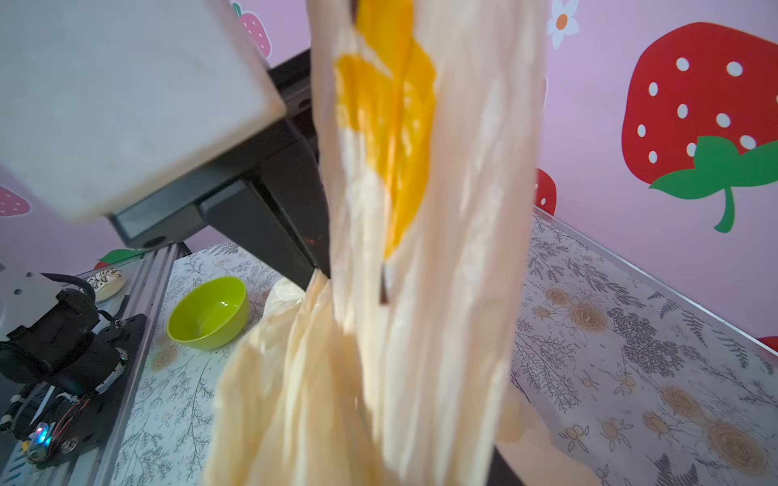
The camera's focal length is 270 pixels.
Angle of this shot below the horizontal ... 40°
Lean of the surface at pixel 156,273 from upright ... 90°
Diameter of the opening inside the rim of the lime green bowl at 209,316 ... 10.6 cm
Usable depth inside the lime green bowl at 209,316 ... 4.2 cm
